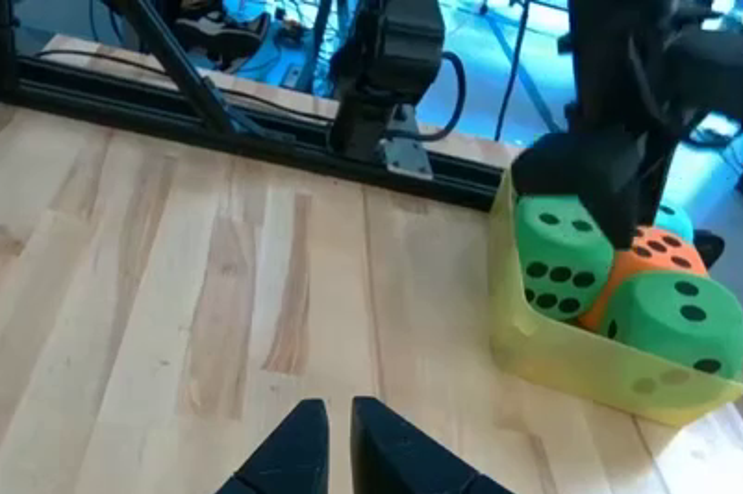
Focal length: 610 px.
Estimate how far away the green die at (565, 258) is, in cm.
47.2
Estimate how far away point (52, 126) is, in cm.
57.8
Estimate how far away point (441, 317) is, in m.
0.51
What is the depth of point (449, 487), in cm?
7.3
